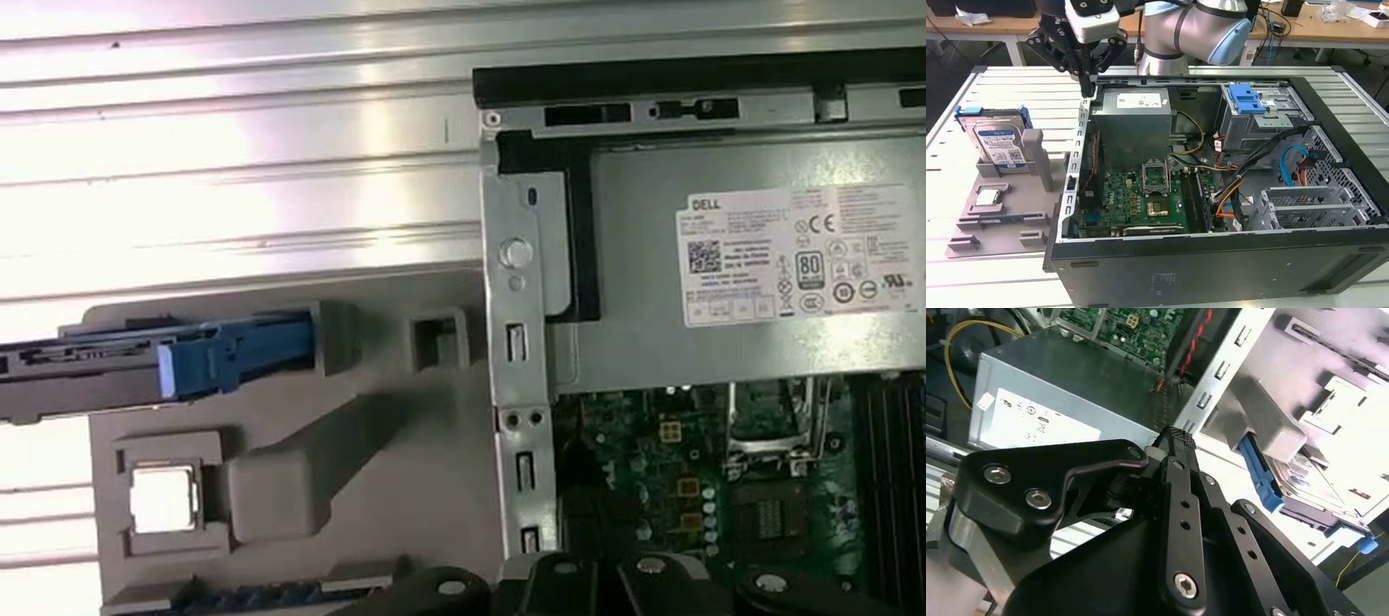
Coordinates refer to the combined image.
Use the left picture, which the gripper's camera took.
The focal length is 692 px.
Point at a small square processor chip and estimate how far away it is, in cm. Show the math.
Pixel: (167, 501)
Endpoints: (129, 499), (198, 499)
Size in pixels = 198 - 129 = 69 px
True size ≈ 3.5 cm
Depth = focal length × true size / size in pixels = 692 × 3.5 / 69 = 35.1 cm
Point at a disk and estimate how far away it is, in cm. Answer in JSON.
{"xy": [192, 354], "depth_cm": 21.7}
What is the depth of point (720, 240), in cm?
22.1
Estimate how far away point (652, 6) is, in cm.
38.9
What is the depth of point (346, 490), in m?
0.364
